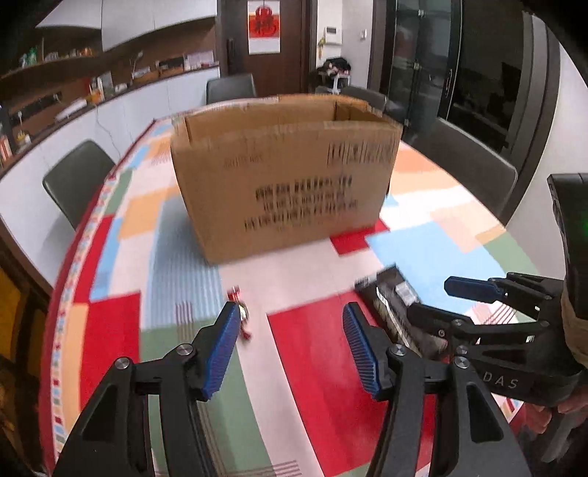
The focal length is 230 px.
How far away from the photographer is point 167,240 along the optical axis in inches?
11.57

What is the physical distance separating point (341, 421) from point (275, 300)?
14.0cm

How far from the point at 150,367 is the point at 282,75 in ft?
8.80

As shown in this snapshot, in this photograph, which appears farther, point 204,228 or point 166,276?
point 166,276

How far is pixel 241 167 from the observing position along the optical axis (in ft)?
0.59

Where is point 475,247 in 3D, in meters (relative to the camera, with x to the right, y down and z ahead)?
(0.309, -0.004, 0.288)

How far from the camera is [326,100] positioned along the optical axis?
0.930 ft

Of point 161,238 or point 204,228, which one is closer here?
point 204,228

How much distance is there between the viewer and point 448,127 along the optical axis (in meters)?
0.51

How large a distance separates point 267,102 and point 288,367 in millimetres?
322

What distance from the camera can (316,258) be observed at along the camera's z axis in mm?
273

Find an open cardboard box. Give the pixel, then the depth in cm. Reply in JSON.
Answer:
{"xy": [287, 176], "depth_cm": 20.0}

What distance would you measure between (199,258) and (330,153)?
19.9 cm

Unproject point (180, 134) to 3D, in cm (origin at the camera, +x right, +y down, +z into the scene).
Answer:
(-11.5, -11.9, 19.1)

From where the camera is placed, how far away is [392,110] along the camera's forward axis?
1.54 m

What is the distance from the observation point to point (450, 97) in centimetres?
92.6

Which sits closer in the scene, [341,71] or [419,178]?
[419,178]

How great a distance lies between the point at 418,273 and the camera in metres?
0.26
